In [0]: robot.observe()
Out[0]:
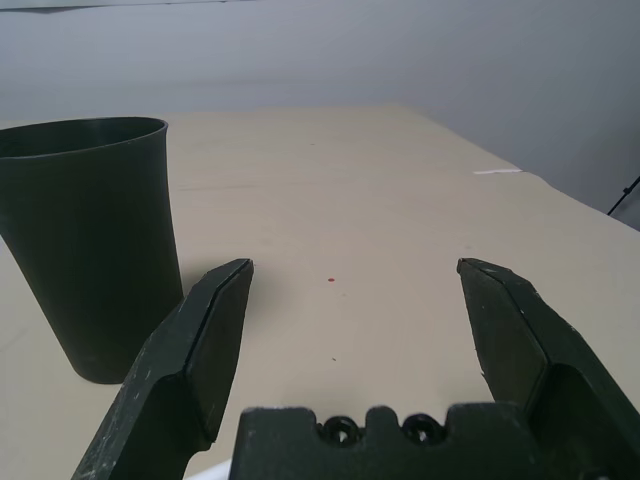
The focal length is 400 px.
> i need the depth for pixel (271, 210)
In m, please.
0.39
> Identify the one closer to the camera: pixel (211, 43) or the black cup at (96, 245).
black cup at (96, 245)
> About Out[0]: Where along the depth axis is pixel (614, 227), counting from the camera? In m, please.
0.34
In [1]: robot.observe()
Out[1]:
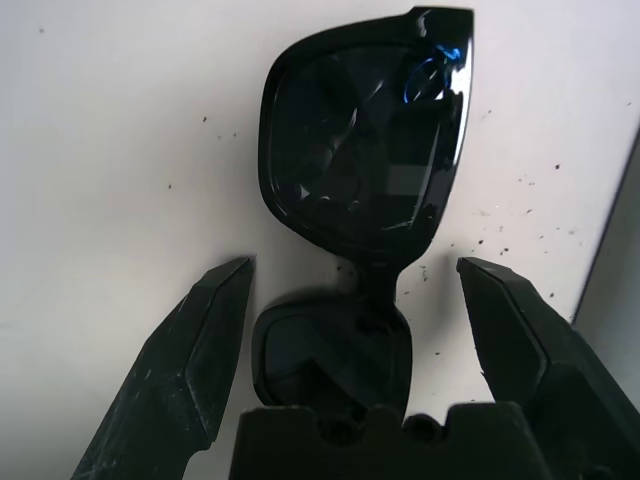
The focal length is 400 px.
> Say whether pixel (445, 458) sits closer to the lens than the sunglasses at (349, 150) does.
yes
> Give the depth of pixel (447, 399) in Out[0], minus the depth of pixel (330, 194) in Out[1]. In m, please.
0.07
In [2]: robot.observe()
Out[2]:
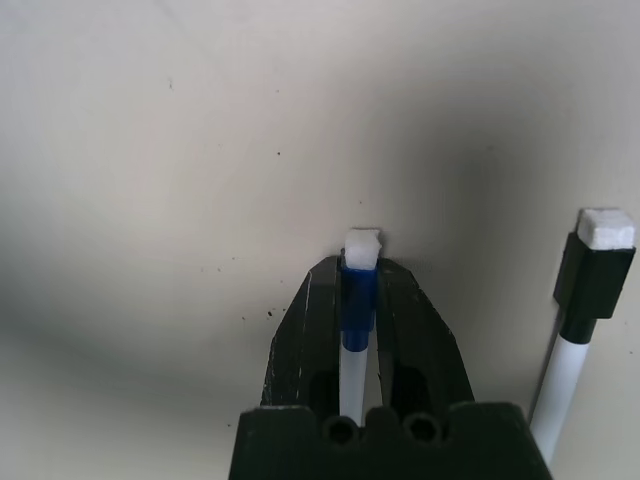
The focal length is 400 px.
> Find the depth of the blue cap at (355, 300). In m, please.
0.12
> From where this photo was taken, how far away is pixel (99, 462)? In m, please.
0.19
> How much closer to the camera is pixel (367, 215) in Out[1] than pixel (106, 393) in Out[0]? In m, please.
0.08
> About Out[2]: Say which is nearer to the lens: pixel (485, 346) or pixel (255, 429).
pixel (255, 429)
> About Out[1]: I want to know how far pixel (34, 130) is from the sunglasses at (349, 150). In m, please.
0.08
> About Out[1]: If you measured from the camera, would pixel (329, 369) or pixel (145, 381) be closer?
pixel (145, 381)
